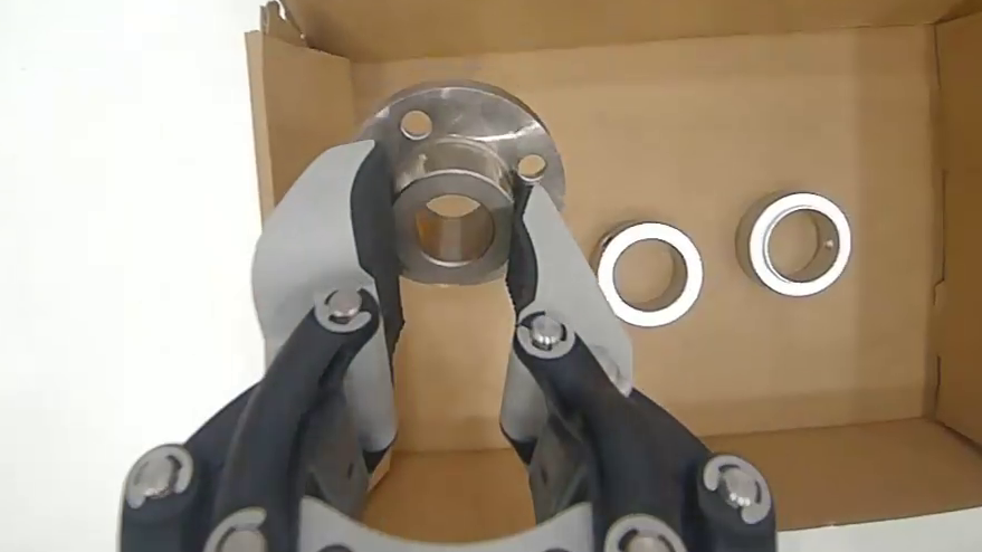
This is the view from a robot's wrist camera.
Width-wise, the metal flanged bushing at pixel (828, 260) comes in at 5.4 cm.
